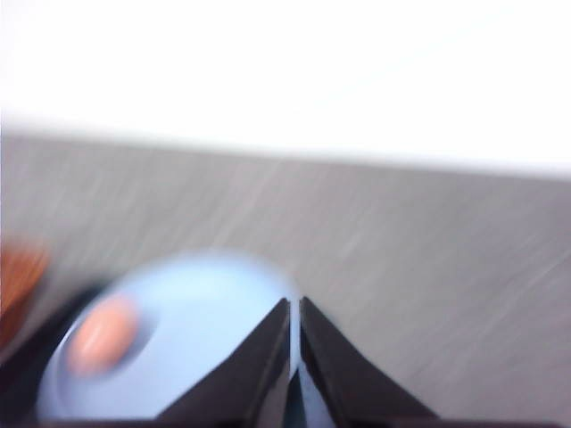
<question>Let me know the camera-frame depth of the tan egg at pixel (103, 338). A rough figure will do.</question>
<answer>32 centimeters</answer>
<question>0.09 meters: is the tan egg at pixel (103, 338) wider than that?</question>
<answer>nope</answer>
